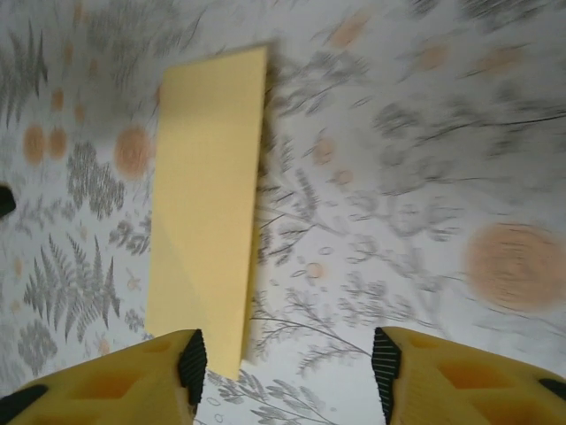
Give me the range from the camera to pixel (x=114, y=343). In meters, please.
0.286 m.

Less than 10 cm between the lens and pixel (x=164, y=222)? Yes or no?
No.

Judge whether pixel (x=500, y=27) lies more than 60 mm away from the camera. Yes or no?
Yes.

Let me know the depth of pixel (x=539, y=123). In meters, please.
0.145 m.

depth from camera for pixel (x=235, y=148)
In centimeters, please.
22.1 cm.

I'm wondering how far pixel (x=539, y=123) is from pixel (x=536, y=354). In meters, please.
0.099 m.

